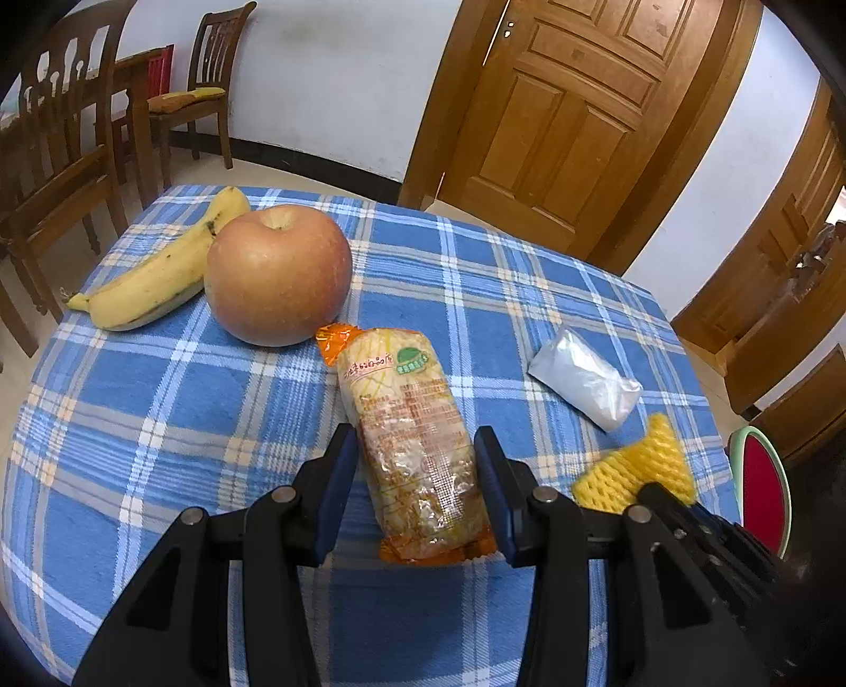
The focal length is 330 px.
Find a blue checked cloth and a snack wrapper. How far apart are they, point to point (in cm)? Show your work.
Blue checked cloth: pixel (436, 275), depth: about 21.9 cm
Snack wrapper: pixel (395, 392), depth: about 11.5 cm
Offset across the image: about 6.9 cm
Depth offset = 21.9 - 11.5 = 10.4 cm
Total distance = sqrt(offset across the image^2 + depth offset^2) = sqrt(6.9^2 + 10.4^2) = 12.5 cm
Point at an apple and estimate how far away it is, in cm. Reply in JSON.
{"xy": [280, 263], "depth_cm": 11.5}
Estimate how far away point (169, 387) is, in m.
0.122
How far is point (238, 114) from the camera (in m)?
1.129
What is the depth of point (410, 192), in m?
1.234
